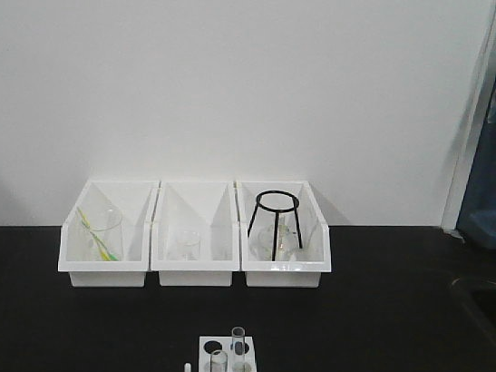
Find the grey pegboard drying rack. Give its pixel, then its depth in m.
(477, 222), 0.924 m
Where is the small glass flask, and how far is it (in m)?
(188, 249), 0.897 m
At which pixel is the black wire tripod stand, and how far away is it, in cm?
(259, 206), 95.4 cm
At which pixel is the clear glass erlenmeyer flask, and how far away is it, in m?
(277, 241), 0.872 m
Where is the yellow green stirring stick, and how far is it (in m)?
(103, 249), 0.863 m
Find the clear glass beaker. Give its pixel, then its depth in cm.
(108, 222), 97.1 cm
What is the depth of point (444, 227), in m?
0.983
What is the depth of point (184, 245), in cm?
90.2
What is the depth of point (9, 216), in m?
1.002
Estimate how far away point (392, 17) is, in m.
0.825
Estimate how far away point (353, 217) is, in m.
0.999
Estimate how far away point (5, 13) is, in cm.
82.0
